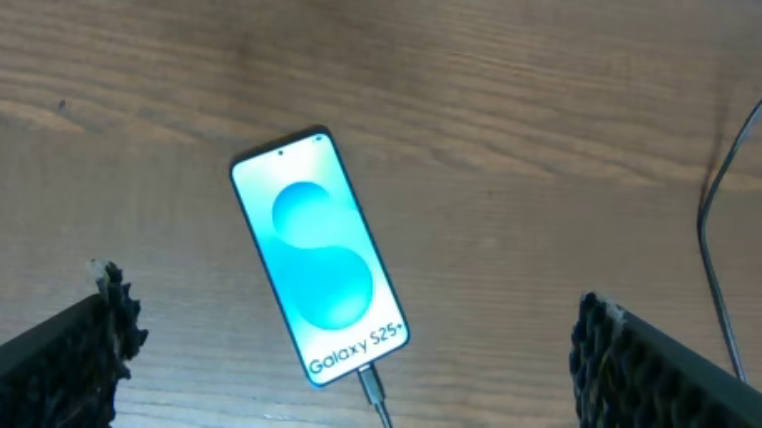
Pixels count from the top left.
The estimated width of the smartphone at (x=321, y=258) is seventy-four millimetres.
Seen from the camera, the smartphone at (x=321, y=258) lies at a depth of three hundred sixty-seven millimetres.
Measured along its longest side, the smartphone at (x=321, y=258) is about one hundred sixty-four millimetres.
